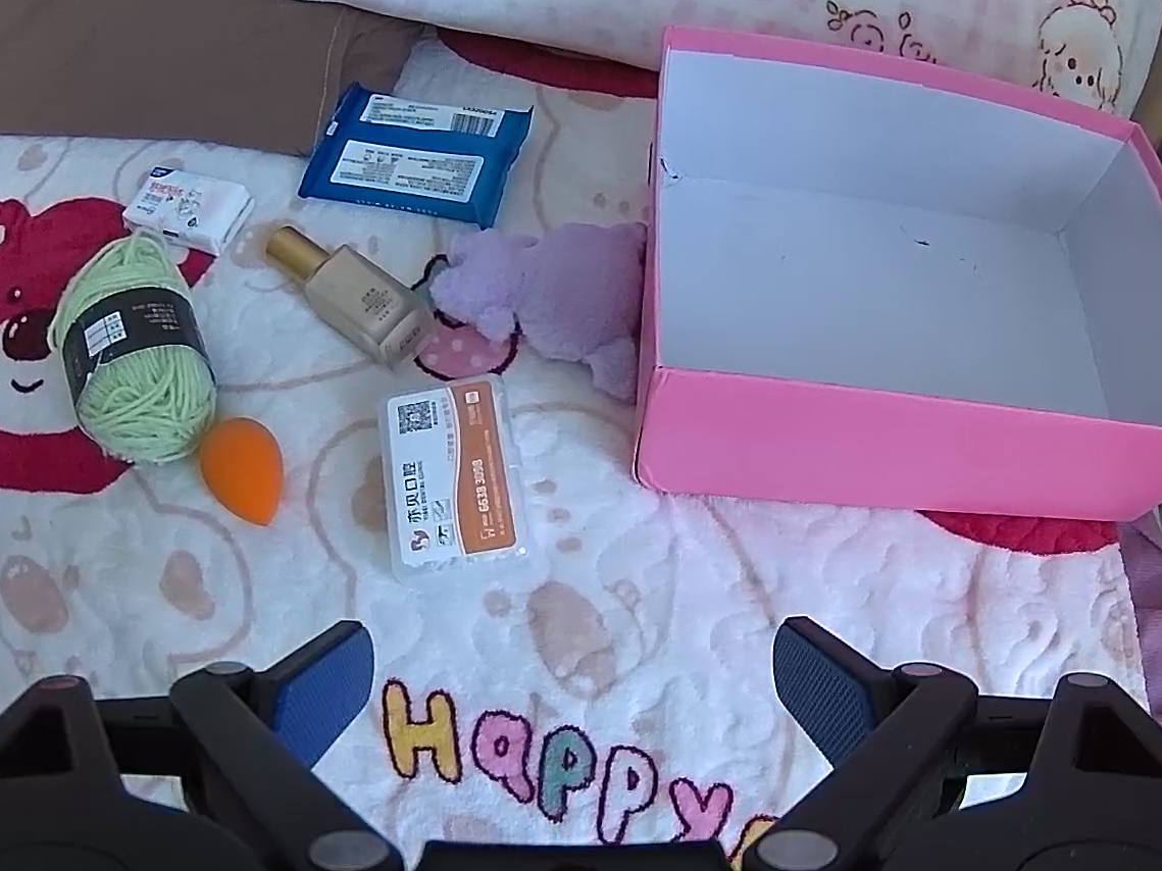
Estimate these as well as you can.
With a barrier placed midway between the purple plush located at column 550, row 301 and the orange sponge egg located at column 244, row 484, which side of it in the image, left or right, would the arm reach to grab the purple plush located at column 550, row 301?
right
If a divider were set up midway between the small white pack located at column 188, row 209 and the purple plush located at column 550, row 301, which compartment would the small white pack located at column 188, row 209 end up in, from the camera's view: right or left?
left
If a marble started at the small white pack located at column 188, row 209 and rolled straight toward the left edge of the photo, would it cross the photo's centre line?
no
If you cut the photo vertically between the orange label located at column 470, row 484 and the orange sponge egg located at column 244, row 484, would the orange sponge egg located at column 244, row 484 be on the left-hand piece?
yes
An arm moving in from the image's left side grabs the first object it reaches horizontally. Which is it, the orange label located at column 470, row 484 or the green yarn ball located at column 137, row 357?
the green yarn ball
